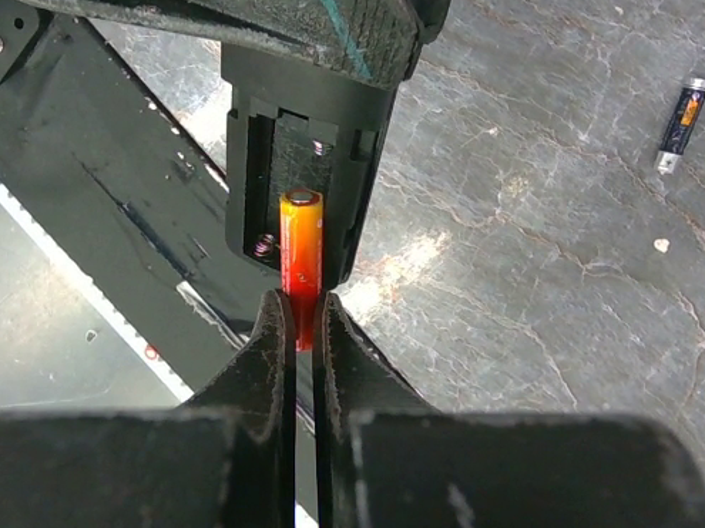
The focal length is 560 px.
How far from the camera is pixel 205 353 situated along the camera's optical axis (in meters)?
0.345

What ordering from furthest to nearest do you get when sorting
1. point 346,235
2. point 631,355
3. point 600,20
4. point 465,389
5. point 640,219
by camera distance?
point 465,389, point 631,355, point 640,219, point 600,20, point 346,235

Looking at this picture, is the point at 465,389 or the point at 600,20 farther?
the point at 465,389

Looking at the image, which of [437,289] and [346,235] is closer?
[346,235]

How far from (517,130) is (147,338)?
252 mm

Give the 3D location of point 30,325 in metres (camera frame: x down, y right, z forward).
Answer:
(0.042, -0.220, 0.366)

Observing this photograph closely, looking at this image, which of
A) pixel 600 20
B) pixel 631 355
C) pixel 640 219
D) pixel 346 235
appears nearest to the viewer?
pixel 346 235

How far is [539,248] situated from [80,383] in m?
0.308

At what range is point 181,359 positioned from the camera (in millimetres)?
350

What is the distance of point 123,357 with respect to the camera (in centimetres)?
36.0

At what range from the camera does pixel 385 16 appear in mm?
89

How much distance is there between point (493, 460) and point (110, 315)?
35.8cm

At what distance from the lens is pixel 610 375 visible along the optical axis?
1.005 feet

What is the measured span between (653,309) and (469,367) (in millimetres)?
97

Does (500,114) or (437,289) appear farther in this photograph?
(437,289)

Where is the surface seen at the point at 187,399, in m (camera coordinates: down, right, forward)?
(0.020, -0.024, 0.081)

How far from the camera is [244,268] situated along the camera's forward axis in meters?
0.324

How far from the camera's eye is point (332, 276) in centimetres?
14.9

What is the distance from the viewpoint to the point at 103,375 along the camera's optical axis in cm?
36.8

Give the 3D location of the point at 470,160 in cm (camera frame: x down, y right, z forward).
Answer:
(-5.2, 5.9, 28.2)

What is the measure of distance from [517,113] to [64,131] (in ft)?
0.832

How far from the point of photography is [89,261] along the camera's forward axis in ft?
1.115

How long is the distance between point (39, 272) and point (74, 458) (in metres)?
0.370
